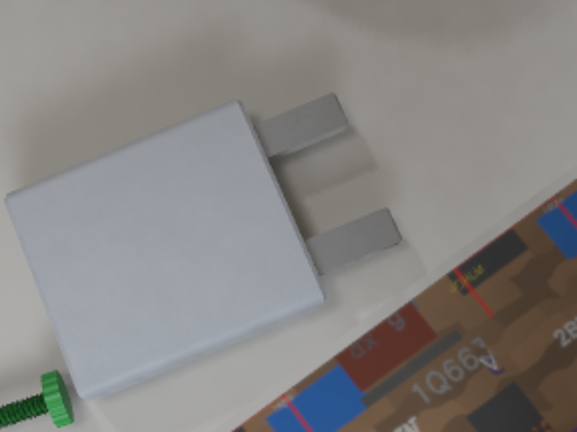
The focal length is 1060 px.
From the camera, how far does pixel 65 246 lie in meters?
0.175

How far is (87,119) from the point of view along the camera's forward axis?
0.193 m

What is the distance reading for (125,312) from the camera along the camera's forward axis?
0.174 m

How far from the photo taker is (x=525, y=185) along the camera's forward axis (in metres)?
0.194

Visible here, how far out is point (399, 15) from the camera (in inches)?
7.84

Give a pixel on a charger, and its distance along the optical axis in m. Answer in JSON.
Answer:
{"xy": [181, 244], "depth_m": 0.176}

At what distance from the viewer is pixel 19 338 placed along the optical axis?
7.29 inches

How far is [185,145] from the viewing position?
0.179 metres
